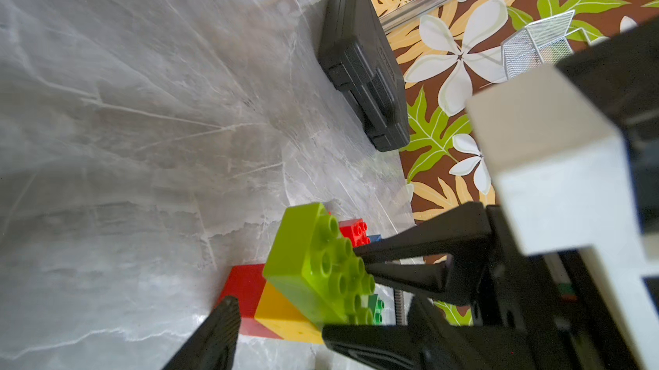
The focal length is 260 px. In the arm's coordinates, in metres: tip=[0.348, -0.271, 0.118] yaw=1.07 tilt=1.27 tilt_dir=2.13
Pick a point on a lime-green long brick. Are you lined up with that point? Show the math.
Lime-green long brick: at (314, 268)
Where the gripper would land, going straight down: (323, 311)
Gap right in the image ≈ -0.002 m
Gap up in the image ≈ 0.015 m
Image right, in the arm's axes = (cos(yaw), sin(yaw)) = (cos(1.07), sin(1.07)) = (0.480, 0.877)
Image up, in the arm's axes = (-sin(yaw), cos(yaw)) = (-0.877, 0.480)
Move = gap right · image right + gap up · image up = -0.002 · (0.480, 0.877) + 0.015 · (-0.877, 0.480) = (-0.014, 0.005) m
New position = tip + move = (0.348, -0.271) + (-0.014, 0.005) = (0.334, -0.266) m
Length of the move = √((-0.014)² + 0.005²) = 0.015 m
Lined up (within 0.02 m)? 0.015 < 0.02, so yes
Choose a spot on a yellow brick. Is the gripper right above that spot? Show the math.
Yellow brick: at (277, 313)
Where the gripper would land, going straight down: (323, 311)
Gap right in the image ≈ 0.027 m (measured in the arm's xy plane; from this camera angle, the point appears left of the landing spot)
Gap up in the image ≈ 0.001 m
Image right, in the arm's axes = (cos(yaw), sin(yaw)) = (cos(1.07), sin(1.07)) = (0.480, 0.877)
Image up, in the arm's axes = (-sin(yaw), cos(yaw)) = (-0.877, 0.480)
Move = gap right · image right + gap up · image up = 0.027 · (0.480, 0.877) + 0.001 · (-0.877, 0.480) = (0.012, 0.024) m
New position = tip + move = (0.348, -0.271) + (0.012, 0.024) = (0.360, -0.247) m
Length of the move = √(0.012² + 0.024²) = 0.027 m
Lined up (within 0.02 m)? 0.027 ≥ 0.02, so no
